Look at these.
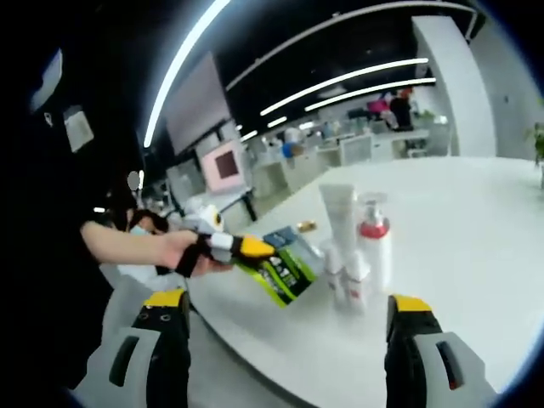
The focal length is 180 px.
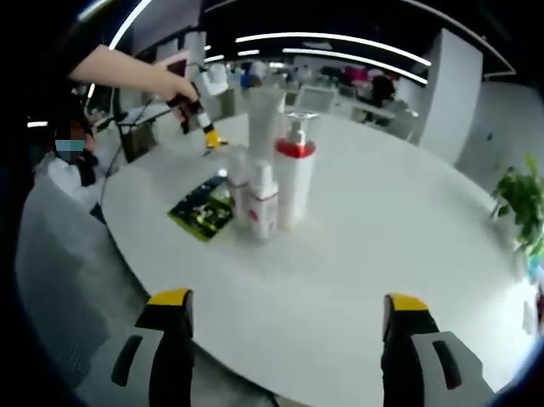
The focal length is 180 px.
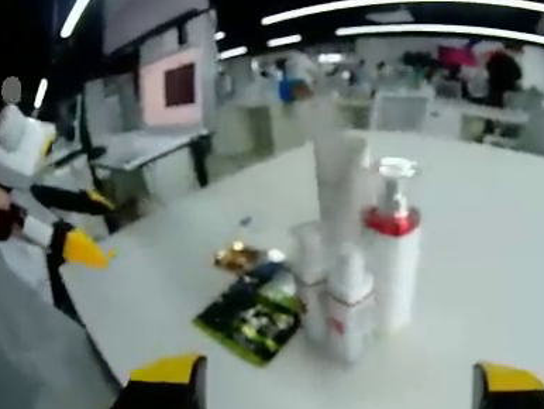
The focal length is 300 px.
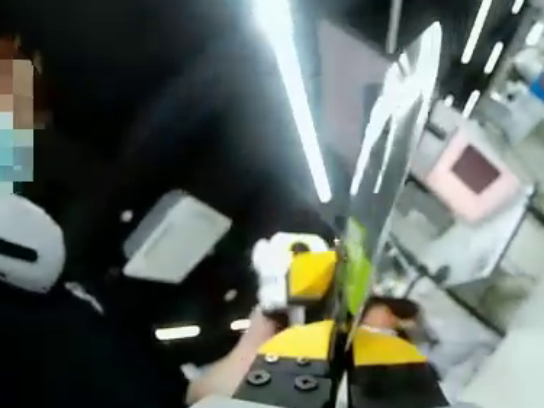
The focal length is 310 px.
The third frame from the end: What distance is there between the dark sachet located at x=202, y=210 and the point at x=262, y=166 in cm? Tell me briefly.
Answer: Just about 16 cm.
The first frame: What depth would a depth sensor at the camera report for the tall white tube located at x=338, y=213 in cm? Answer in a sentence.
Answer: Its depth is about 24 cm.
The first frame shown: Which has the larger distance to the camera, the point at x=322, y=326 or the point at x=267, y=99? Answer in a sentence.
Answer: The more distant is the point at x=267, y=99.
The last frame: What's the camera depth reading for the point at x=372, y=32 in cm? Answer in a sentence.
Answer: The depth is 302 cm.
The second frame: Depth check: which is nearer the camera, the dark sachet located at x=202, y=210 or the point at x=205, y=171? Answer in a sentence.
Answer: The nearer one is the dark sachet located at x=202, y=210.
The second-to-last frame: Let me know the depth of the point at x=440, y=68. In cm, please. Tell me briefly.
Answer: Around 345 cm.
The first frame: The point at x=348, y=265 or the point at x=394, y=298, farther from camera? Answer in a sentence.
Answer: The point at x=348, y=265 is the more distant one.
